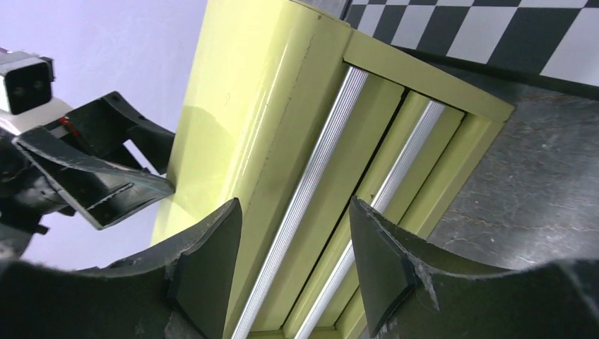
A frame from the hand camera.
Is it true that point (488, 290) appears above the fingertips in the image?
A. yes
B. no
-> B.
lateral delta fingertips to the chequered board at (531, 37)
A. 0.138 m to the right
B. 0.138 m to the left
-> A.
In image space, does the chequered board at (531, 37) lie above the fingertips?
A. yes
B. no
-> A.
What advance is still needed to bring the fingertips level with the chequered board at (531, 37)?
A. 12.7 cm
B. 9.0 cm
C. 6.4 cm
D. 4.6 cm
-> B.
